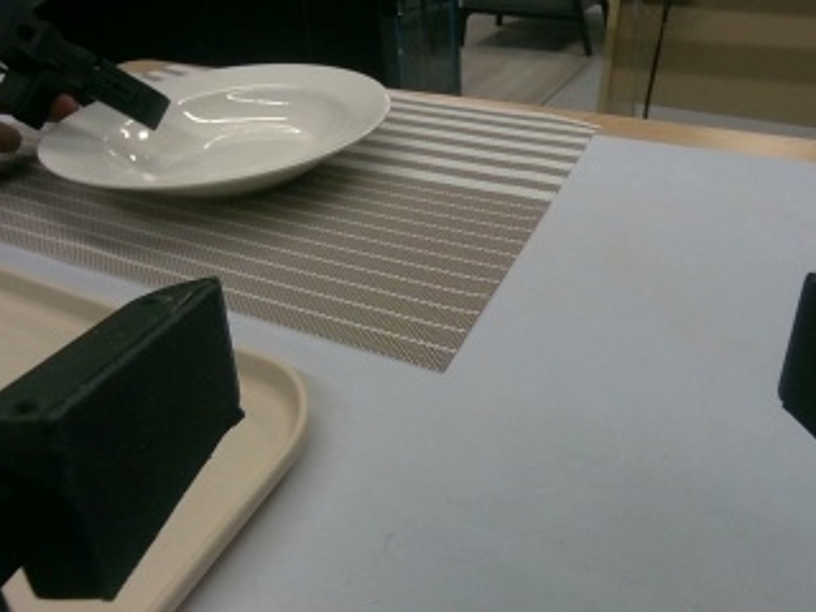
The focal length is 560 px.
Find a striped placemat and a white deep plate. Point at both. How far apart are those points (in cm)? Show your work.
Striped placemat: pixel (363, 256), depth ≈ 28.8 cm
White deep plate: pixel (261, 121), depth ≈ 41.5 cm
Gap across the image ≈ 15.2 cm
Depth gap = 41.5 − 28.8 = 12.7 cm
Straight-line distance = √(gap across the image² + depth gap²) = √(15.2² + 12.7²) = 19.8 cm
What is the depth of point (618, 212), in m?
0.316
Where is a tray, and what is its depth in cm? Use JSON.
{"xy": [6, 320], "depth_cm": 24.7}
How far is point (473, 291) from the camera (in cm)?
26.1
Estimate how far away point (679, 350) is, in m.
0.227
